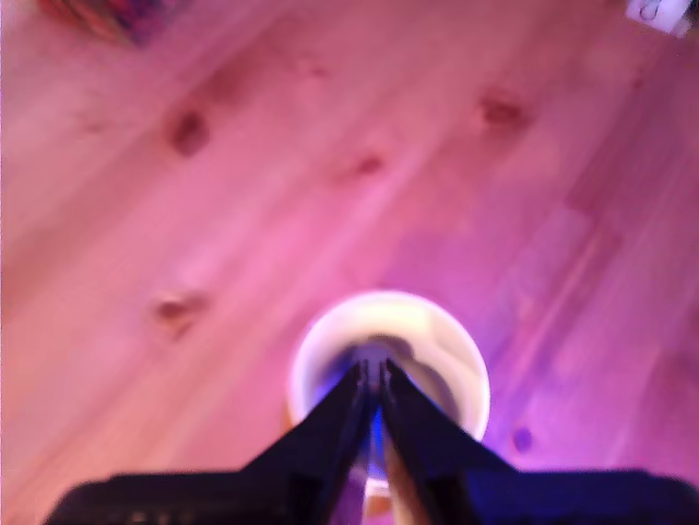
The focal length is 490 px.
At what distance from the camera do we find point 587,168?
33.6cm

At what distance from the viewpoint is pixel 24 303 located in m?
0.304

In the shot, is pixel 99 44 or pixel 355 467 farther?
pixel 99 44

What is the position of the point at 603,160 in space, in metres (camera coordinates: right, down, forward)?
(0.171, -0.073, 0.339)

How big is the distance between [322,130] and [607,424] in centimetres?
25.8

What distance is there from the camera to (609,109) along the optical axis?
0.356m

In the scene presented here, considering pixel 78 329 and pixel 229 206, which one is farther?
pixel 229 206

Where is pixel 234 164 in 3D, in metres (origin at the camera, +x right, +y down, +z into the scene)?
(-0.083, -0.071, 0.344)

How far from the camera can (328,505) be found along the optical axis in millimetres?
71

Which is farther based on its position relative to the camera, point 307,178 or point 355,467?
point 307,178

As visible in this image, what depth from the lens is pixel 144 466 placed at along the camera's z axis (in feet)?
0.864

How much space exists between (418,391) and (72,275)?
11.00 inches

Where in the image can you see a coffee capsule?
(377,434)

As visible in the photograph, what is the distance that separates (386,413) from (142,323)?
234 millimetres

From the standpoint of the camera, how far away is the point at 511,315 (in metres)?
0.294

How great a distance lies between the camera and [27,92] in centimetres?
37.5

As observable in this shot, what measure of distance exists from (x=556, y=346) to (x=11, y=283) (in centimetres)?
33.4

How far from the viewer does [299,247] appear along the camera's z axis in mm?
316
